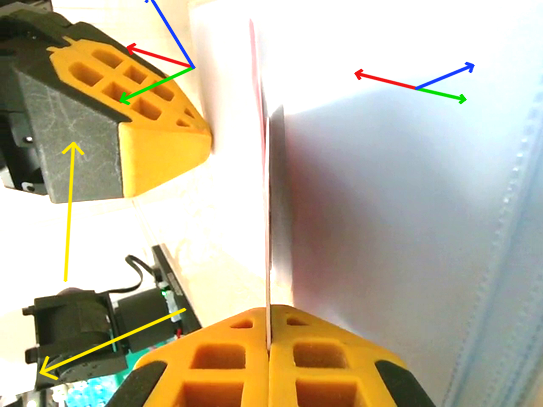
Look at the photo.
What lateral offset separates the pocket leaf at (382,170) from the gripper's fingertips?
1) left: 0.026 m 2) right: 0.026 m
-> 2) right: 0.026 m
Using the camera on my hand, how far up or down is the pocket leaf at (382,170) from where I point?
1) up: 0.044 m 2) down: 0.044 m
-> 1) up: 0.044 m
